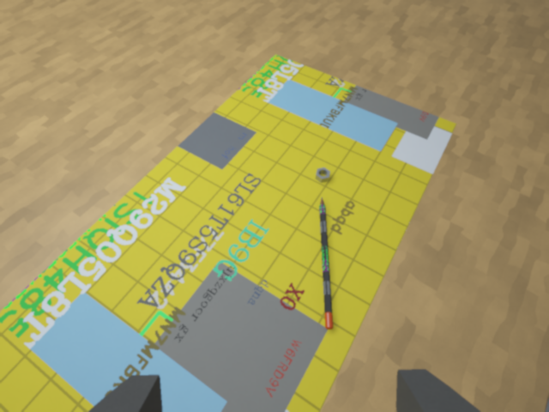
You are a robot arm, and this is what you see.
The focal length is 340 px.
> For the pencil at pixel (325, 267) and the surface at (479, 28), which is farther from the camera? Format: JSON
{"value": "surface at (479, 28)"}
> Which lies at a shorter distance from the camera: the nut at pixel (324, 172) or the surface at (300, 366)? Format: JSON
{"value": "surface at (300, 366)"}
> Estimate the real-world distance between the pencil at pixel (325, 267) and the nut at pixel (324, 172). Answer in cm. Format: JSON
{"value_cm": 12.7}
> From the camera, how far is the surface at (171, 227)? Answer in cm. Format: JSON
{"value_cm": 37.7}
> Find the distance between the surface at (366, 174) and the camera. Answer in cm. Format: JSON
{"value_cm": 42.1}
